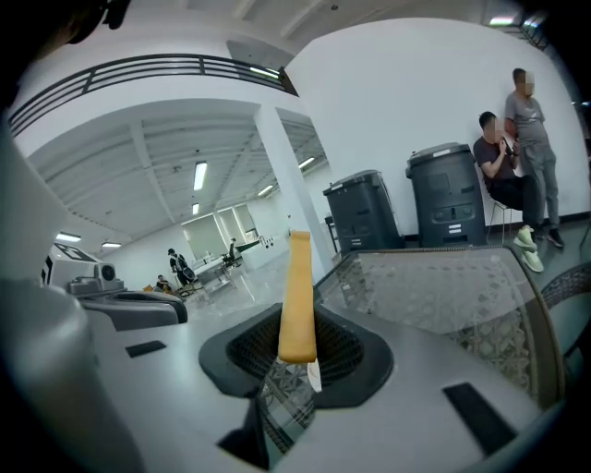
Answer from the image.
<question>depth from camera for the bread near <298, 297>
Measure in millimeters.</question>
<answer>Looks like 95 millimeters.</answer>
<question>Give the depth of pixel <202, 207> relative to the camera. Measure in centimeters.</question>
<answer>It's 464.0 centimeters away.</answer>
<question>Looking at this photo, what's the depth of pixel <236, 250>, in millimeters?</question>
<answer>Somewhere near 5562 millimeters.</answer>
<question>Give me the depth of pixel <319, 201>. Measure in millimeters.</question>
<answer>Its depth is about 5326 millimeters.</answer>
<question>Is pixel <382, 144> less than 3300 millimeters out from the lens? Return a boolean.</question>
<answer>true</answer>
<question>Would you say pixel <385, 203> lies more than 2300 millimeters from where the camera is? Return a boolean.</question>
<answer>false</answer>
